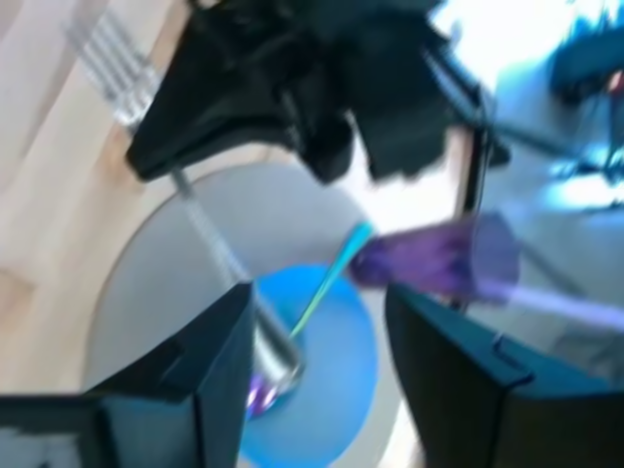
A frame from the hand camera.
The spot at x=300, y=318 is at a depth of 38.9 cm.
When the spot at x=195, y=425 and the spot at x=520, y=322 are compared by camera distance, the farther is the spot at x=520, y=322.
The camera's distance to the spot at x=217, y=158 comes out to 39.3 cm.
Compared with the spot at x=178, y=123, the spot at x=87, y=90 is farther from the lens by 12.2 cm.
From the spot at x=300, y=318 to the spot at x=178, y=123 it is 23.6 cm.
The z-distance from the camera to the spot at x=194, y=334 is 7.4 cm.
